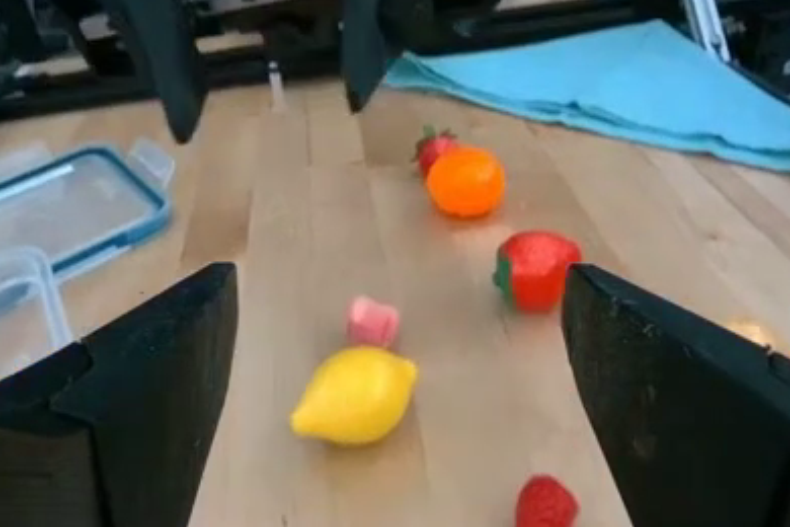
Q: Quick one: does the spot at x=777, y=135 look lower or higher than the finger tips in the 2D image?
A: Higher
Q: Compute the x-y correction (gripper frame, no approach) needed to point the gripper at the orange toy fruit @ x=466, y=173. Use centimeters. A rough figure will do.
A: 7 to the right, 9 down
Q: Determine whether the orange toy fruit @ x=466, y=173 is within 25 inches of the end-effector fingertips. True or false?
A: True
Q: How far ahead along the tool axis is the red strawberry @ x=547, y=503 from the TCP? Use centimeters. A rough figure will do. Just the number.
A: 11
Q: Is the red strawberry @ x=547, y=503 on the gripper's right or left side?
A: right
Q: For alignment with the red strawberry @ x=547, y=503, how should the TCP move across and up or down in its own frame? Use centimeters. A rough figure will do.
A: 7 to the right, 16 down
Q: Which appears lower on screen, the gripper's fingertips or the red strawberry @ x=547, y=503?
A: The red strawberry @ x=547, y=503
